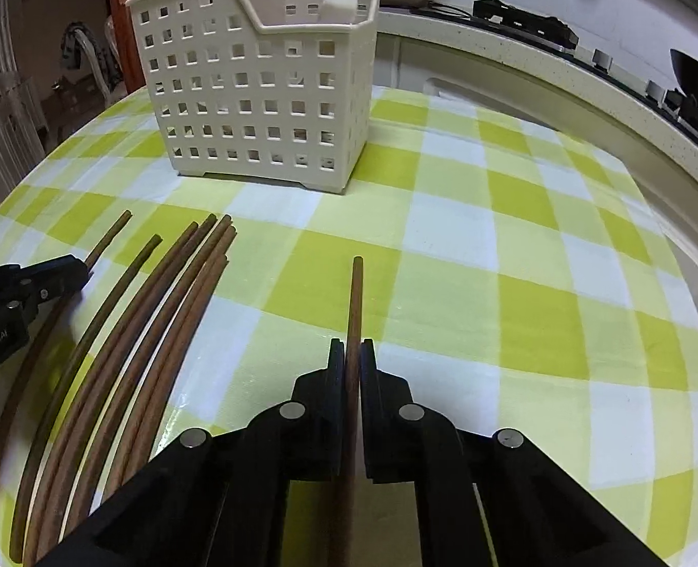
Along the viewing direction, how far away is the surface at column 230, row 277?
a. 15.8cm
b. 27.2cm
a
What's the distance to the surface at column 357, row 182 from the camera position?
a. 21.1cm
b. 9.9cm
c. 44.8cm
a
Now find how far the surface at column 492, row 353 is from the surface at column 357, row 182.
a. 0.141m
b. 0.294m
a
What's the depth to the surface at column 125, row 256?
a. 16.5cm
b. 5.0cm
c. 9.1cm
a
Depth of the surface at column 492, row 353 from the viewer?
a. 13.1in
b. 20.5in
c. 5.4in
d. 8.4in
c
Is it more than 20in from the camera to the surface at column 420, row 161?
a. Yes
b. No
b
